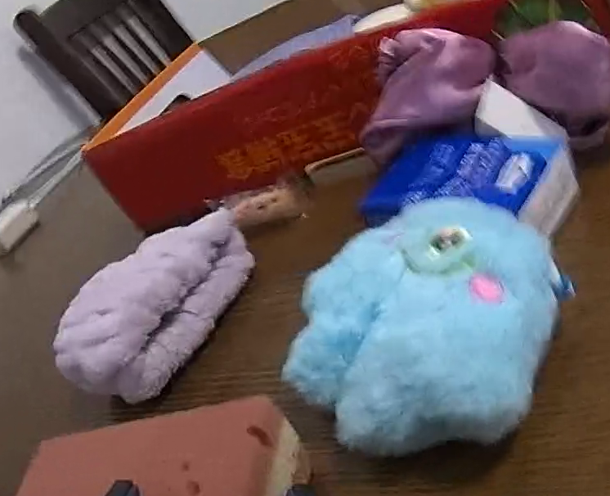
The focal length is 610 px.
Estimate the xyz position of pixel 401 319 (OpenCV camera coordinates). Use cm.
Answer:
(2.7, 1.9, 16.6)

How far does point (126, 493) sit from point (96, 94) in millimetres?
967

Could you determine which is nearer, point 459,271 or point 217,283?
point 459,271

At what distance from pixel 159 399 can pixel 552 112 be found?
208 mm

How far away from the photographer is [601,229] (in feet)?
0.687

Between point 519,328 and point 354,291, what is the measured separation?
5.3 cm

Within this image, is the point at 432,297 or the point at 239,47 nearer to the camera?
the point at 432,297

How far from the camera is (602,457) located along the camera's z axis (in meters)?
0.140

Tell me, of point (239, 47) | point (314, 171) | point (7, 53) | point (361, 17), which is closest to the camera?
point (314, 171)

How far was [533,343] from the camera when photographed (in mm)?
155

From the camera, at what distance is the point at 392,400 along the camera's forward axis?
15.7 centimetres

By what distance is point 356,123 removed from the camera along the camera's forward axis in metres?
0.326

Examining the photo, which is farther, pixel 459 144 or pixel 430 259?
pixel 459 144

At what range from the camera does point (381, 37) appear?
288mm

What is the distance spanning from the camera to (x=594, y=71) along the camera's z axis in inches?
8.77

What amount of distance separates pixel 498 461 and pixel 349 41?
0.217 meters

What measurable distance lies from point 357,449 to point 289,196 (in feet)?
0.576

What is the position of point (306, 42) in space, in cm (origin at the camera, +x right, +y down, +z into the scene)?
(0.5, -16.8, 47.8)

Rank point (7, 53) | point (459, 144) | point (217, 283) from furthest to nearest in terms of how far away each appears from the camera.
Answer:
point (7, 53) → point (217, 283) → point (459, 144)

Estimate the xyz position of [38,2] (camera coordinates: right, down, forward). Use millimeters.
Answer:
(-472, -483, 1004)

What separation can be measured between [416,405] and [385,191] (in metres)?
0.116

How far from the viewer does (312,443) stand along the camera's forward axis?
190mm

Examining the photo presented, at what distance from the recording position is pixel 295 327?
0.245 meters
